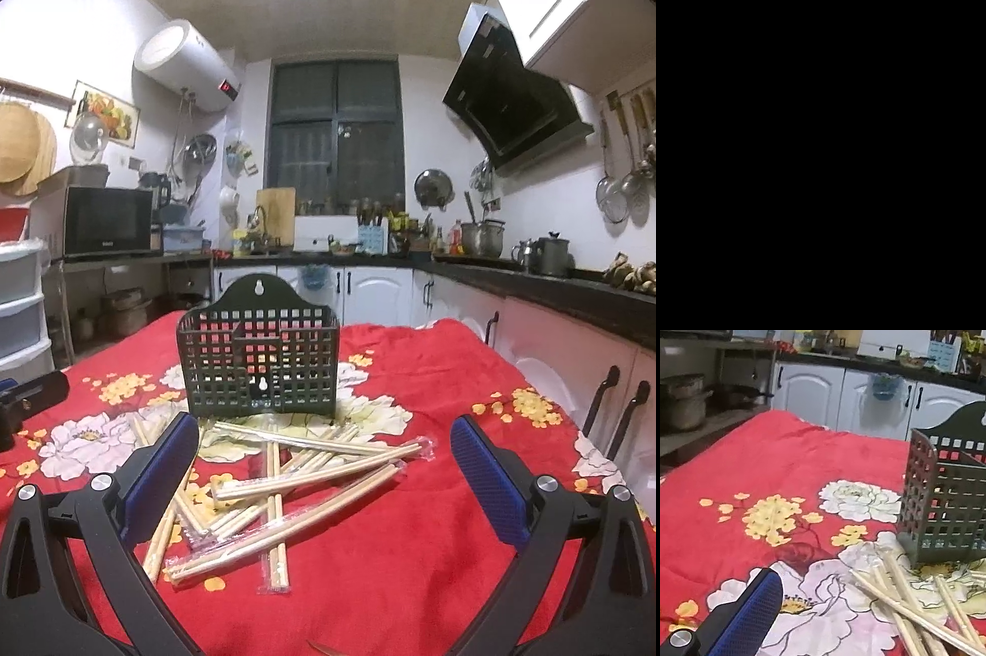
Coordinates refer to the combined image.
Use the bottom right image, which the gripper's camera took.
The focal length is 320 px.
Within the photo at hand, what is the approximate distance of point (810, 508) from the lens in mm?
388

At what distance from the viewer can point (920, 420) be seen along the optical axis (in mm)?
1729

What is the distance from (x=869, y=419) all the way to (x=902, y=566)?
159.0 cm

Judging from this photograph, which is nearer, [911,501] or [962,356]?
[911,501]

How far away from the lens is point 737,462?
1.623 feet

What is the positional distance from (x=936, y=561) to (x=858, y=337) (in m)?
2.171

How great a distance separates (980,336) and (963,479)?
7.127 ft

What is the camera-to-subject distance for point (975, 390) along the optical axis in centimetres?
159.0

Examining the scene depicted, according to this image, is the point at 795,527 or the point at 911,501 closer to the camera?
the point at 911,501

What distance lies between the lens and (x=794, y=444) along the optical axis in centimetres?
60.8

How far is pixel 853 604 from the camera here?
243 millimetres

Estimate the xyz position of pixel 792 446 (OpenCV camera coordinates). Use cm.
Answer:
(-5.9, -8.4, 59.1)

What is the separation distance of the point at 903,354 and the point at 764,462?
1.824 m

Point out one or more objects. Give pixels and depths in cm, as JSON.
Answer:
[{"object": "red floral tablecloth", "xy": [675, 530], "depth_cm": 31.3}, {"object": "dark green slotted utensil holder", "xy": [982, 499], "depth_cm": 27.3}]

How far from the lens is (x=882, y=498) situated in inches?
16.75

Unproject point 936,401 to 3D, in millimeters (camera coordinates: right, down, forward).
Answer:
(618, -517, 1665)

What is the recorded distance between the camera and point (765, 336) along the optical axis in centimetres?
168.2

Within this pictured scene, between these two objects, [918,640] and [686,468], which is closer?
[918,640]
